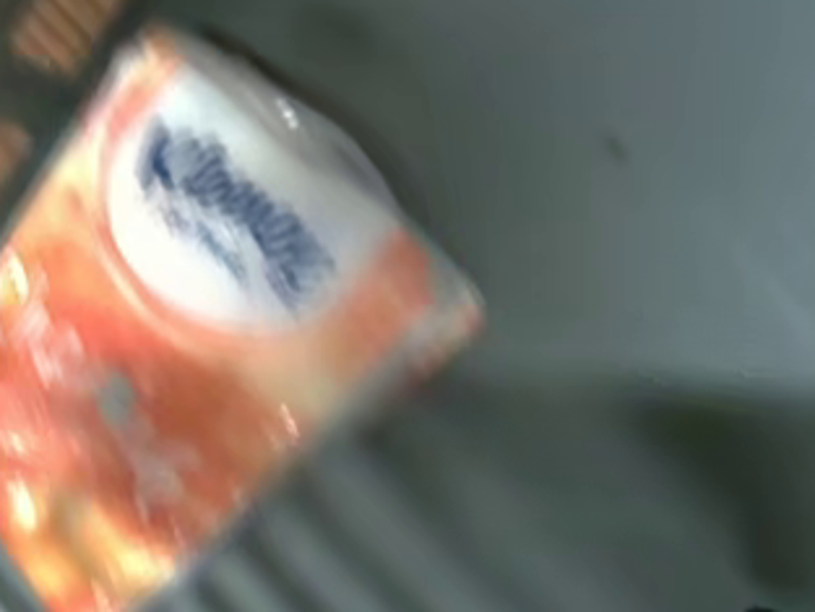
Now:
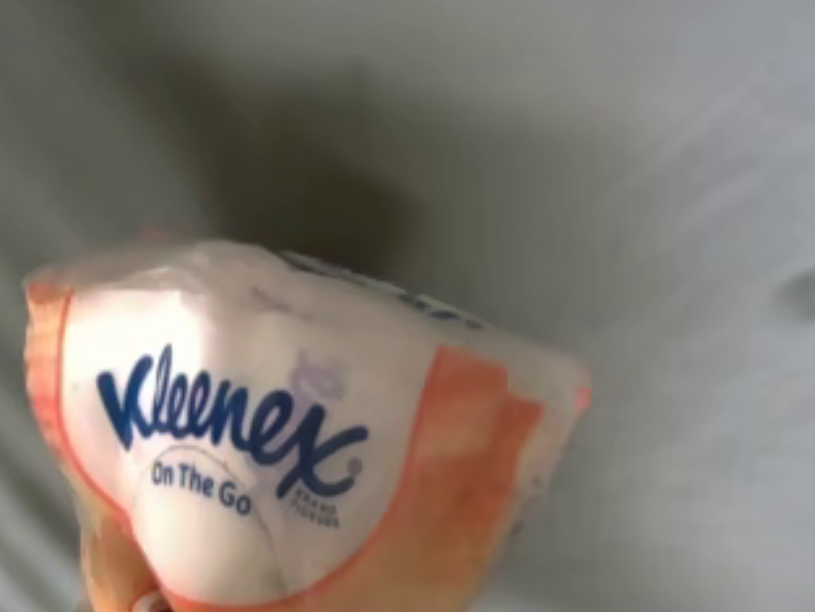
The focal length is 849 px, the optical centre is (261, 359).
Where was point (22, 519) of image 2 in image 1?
out of view
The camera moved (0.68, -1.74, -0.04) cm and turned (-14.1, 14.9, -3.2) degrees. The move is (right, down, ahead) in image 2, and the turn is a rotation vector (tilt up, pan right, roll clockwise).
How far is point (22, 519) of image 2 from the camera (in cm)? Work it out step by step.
Same point in image 1: out of view, so can't triangulate
Depth by eye ≈ 14.5 cm
